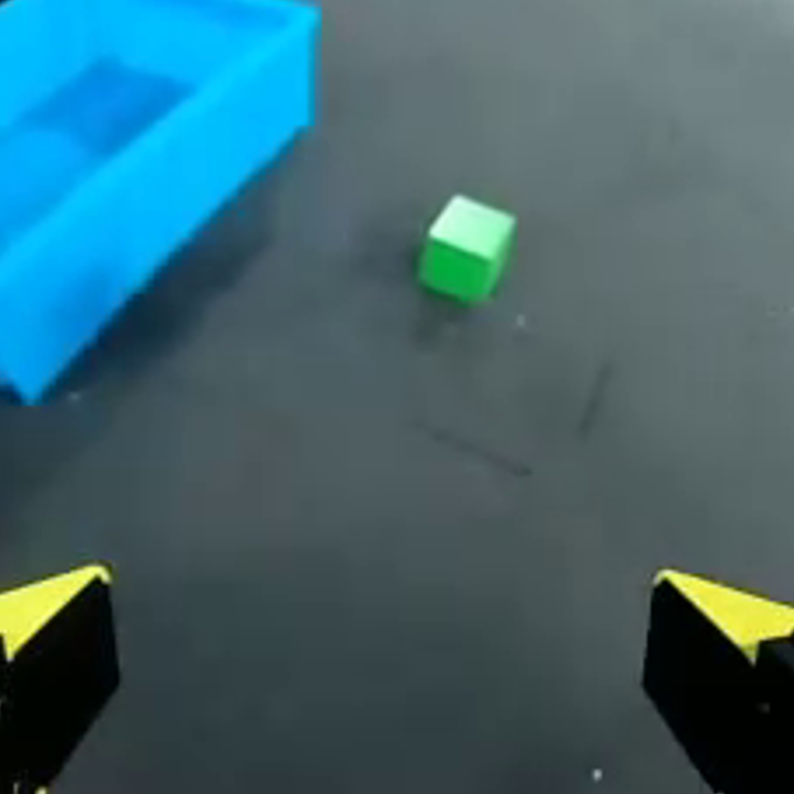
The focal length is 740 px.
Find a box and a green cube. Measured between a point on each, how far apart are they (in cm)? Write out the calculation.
Box: pixel (159, 229), depth ~ 30.8 cm
Green cube: pixel (463, 246), depth ~ 30.4 cm
Difference across the image ~ 13.0 cm
Depth difference = 30.8 - 30.4 = 0.4 cm
Total distance = sqrt(difference across the image**2 + depth difference**2) = sqrt(13.0**2 + 0.4**2) = 13.0 cm
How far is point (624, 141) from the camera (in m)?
0.415
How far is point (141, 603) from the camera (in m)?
0.223
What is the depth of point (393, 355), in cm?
30.0
